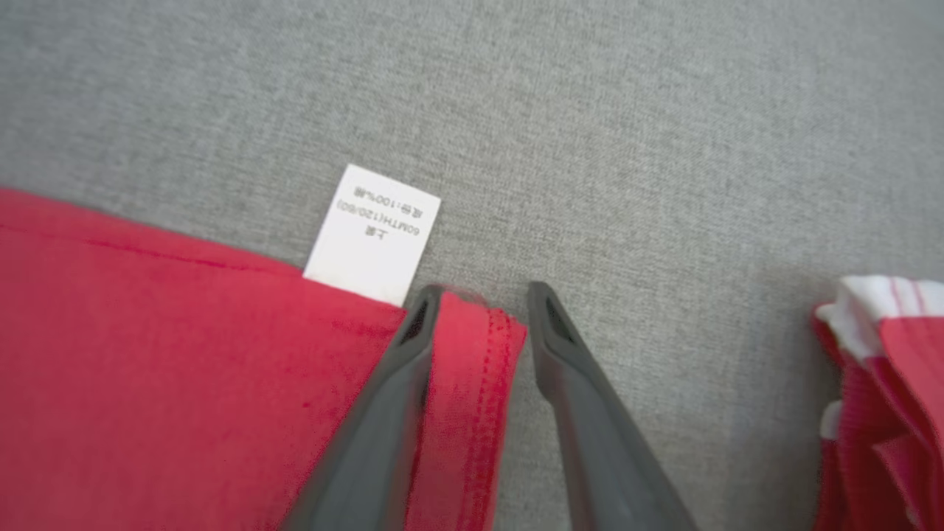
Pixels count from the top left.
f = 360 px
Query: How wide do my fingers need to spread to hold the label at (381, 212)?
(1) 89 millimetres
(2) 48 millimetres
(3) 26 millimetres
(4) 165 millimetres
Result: (3) 26 millimetres
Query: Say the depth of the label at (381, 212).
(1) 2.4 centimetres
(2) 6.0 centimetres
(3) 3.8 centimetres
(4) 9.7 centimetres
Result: (4) 9.7 centimetres
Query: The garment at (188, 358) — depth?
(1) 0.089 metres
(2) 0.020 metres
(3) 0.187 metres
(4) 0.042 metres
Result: (1) 0.089 metres
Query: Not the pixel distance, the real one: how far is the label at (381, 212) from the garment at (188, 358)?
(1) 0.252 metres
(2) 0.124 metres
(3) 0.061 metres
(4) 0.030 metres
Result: (3) 0.061 metres
